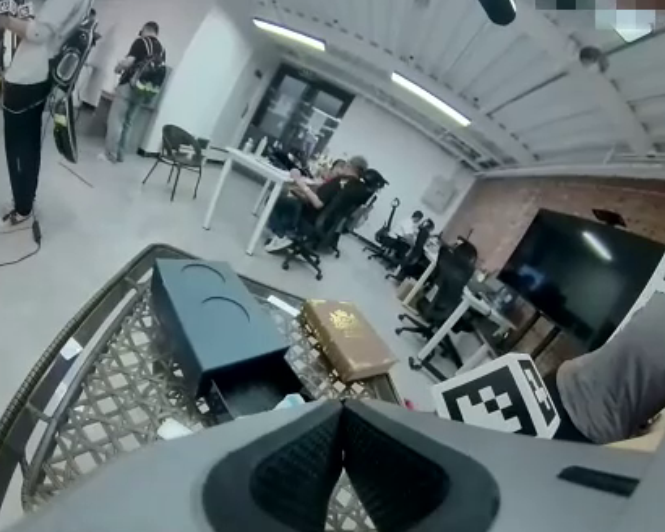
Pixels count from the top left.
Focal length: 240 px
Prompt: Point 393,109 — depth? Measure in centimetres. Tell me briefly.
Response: The z-distance from the camera to point 393,109 is 416.2 centimetres.

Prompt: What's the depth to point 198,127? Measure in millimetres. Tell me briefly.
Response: The distance from the camera to point 198,127 is 3693 millimetres.

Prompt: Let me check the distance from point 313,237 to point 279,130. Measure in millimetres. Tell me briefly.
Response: Point 279,130 lies at a distance from point 313,237 of about 3724 millimetres.

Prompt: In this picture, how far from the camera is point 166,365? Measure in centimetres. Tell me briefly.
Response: Point 166,365 has a depth from the camera of 31.0 centimetres.

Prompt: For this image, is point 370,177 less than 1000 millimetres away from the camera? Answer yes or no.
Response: no

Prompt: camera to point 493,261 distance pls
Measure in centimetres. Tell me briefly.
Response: In this image, the depth of point 493,261 is roughly 279.2 centimetres.

